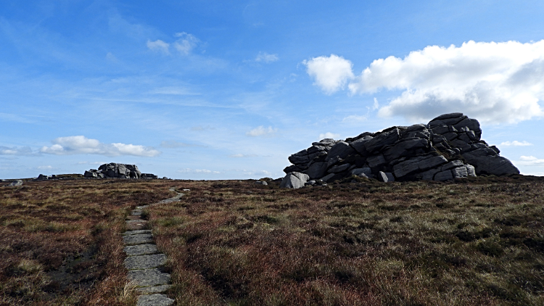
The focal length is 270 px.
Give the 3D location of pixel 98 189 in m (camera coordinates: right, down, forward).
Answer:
(-25.82, 5.44, 39.75)

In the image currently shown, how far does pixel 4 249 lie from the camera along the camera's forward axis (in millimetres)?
10070

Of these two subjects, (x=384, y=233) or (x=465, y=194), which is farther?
(x=465, y=194)

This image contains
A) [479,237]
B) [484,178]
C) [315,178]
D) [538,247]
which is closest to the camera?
[538,247]

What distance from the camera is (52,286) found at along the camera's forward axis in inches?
295

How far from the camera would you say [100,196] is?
3059 cm

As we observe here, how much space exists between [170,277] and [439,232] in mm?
11952

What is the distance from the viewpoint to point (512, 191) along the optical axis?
26594 millimetres

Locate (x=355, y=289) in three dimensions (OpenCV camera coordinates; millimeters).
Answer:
(2147, 3535, 6914)

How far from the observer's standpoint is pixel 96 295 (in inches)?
256

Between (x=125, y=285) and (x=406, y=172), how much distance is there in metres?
47.7

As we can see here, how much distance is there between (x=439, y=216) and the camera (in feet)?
53.3

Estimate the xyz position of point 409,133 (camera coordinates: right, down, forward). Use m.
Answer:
(27.21, -3.80, 52.94)

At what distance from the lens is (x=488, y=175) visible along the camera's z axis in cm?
4719

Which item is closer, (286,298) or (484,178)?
(286,298)

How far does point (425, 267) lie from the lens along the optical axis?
8531mm

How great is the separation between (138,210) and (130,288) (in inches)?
652

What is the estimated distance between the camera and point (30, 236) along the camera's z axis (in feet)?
40.2

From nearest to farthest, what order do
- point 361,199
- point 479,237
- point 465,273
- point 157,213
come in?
1. point 465,273
2. point 479,237
3. point 157,213
4. point 361,199

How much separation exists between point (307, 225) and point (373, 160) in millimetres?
40204

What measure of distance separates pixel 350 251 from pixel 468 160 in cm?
5440

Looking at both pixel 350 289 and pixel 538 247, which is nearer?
pixel 350 289

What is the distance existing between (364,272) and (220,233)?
6962 mm
